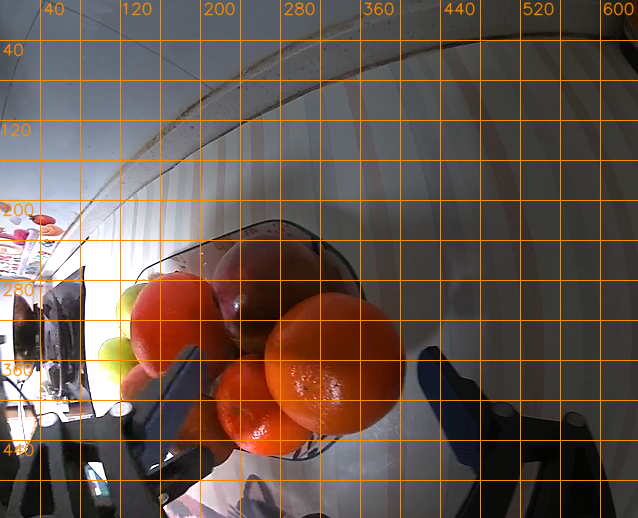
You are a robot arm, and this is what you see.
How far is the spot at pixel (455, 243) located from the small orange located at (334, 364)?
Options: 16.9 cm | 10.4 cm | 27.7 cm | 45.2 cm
10.4 cm
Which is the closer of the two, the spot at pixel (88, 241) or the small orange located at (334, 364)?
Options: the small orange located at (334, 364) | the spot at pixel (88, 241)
the small orange located at (334, 364)
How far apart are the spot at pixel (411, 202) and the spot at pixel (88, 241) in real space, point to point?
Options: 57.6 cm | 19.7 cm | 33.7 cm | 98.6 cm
57.6 cm
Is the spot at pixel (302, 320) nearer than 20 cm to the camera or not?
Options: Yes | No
Yes
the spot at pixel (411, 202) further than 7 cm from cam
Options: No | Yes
Yes
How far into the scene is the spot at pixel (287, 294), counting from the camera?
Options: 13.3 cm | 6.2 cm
13.3 cm
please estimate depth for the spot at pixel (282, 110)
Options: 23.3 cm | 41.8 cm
23.3 cm
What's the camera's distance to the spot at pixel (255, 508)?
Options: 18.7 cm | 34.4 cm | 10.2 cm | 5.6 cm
18.7 cm
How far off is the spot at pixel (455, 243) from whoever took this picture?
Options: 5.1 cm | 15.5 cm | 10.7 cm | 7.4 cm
15.5 cm
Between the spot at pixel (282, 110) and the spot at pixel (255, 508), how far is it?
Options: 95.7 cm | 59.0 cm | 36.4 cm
36.4 cm
